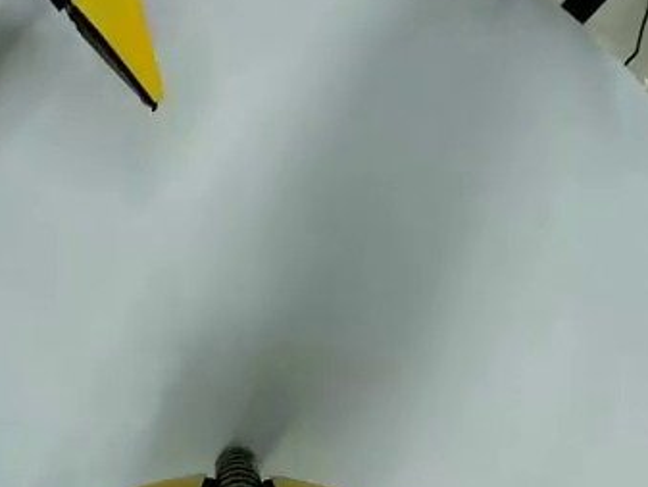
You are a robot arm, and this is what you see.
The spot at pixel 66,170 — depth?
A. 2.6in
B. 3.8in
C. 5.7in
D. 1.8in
C
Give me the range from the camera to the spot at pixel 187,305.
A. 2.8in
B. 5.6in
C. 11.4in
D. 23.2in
B
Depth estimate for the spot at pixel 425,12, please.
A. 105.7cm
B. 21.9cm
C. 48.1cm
B
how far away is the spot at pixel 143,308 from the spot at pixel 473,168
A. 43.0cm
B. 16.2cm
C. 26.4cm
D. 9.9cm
B
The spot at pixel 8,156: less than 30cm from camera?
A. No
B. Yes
B
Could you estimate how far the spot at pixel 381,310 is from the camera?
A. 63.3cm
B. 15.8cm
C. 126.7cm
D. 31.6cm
B
